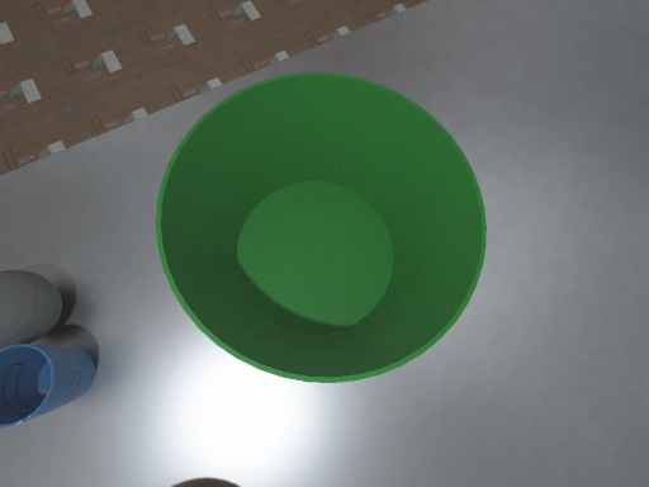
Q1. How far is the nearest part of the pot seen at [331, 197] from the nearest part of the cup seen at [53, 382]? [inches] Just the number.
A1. 5.0

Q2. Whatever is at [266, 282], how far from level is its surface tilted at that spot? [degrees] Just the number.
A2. 0

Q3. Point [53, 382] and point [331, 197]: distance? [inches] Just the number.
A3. 11.3

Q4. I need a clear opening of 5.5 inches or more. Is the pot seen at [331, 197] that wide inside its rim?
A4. yes

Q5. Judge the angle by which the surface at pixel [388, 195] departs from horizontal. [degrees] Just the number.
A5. 77

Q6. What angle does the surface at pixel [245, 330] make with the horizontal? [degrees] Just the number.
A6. 77

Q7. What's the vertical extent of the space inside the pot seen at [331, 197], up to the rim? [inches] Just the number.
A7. 4.9

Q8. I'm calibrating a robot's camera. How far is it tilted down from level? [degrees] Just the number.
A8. 73

